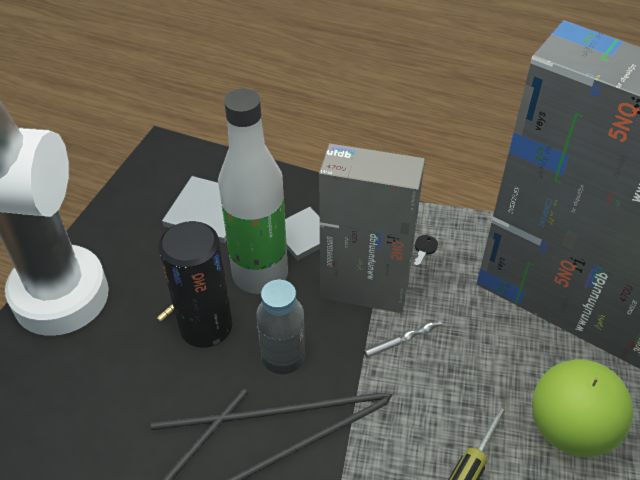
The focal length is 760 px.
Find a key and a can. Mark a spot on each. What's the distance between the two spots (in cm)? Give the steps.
Key: at (425, 247), depth ~ 83.0 cm
Can: at (196, 282), depth ~ 67.0 cm
Offset across the image ~ 22.5 cm
Depth offset = 83.0 - 67.0 = 16.0 cm
Total distance = sqrt(offset across the image**2 + depth offset**2) = sqrt(22.5**2 + 16.0**2) = 27.6 cm
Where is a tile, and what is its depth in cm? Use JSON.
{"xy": [303, 233], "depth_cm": 83.8}
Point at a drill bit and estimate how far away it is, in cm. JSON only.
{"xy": [399, 339], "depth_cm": 74.7}
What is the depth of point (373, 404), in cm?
70.3
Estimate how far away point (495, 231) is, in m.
0.731
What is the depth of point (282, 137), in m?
2.203
